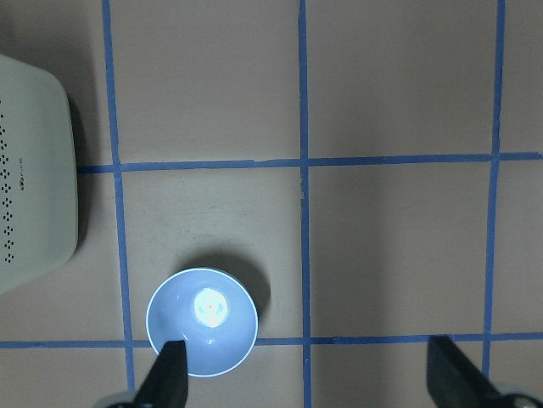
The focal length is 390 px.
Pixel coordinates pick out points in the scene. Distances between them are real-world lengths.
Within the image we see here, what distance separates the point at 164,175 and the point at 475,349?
1.548 ft

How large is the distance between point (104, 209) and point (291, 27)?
12.94 inches

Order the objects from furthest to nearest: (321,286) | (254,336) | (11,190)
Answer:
1. (321,286)
2. (254,336)
3. (11,190)

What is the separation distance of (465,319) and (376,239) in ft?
0.532

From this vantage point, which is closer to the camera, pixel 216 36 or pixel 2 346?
pixel 216 36

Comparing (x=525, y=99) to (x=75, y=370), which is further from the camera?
(x=75, y=370)

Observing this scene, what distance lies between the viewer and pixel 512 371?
52.8 centimetres

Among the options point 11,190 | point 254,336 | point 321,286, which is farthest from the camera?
point 321,286

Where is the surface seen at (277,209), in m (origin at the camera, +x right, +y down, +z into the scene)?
(0.003, 0.008, 0.505)

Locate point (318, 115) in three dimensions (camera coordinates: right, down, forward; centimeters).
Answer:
(5.4, -11.0, 49.0)

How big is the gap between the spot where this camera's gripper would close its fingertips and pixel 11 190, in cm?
34.8

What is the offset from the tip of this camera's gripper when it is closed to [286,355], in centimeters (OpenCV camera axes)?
(0.3, 14.7, 36.9)

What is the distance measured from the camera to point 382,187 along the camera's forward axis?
49.9 centimetres

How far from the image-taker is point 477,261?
0.509m

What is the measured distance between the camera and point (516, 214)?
1.642ft

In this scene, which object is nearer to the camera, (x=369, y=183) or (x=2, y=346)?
(x=369, y=183)

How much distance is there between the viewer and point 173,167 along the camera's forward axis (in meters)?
0.501

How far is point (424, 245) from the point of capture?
0.507 m

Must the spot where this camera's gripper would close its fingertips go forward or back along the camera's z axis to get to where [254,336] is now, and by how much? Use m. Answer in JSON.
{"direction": "forward", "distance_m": 0.312}

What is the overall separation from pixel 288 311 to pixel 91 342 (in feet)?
0.888

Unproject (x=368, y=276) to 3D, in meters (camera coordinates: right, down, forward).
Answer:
(0.122, 0.096, 0.514)

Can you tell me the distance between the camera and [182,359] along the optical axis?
13.9cm

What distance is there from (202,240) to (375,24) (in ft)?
1.129

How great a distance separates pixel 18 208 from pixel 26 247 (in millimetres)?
43

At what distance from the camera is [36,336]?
0.532 metres

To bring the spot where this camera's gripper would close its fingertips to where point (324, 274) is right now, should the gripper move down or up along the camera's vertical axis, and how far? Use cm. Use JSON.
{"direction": "down", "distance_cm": 3.5}

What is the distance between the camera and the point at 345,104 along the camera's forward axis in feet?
1.599
